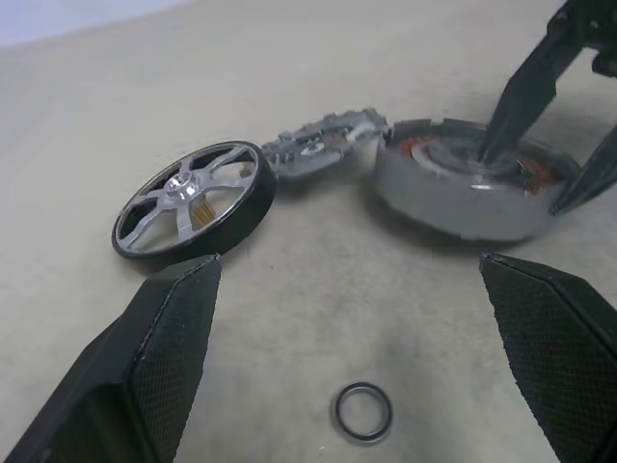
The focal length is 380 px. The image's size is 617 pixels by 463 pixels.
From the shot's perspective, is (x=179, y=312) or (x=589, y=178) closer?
(x=179, y=312)

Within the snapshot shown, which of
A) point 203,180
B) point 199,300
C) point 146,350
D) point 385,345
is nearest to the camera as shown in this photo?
point 146,350

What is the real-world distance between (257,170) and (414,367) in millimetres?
108

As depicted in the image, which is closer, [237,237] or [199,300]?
[199,300]

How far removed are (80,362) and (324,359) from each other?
9.5 cm

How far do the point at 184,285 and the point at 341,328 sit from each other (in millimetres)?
87

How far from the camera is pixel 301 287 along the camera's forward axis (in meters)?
0.166

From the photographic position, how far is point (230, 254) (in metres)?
0.184

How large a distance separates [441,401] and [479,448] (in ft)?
0.054

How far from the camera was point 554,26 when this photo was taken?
6.94 inches

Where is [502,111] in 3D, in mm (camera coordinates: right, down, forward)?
(92, -58, 181)

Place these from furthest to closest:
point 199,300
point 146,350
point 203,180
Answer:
point 203,180
point 199,300
point 146,350

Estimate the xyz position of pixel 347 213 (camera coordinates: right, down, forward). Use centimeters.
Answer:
(2.0, -1.0, 20.1)

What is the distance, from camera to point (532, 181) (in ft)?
0.537

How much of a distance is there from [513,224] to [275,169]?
0.380 feet

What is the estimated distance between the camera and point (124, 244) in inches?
7.00

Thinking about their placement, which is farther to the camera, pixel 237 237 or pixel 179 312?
pixel 237 237

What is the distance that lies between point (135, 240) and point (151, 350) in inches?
5.36

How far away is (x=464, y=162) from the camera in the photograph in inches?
6.89

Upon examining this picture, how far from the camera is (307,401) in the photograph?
0.130 meters

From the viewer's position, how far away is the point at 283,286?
0.167 meters

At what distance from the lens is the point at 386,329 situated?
14.8 cm

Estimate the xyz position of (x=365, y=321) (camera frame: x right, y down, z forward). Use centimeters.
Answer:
(2.2, 3.5, 15.2)
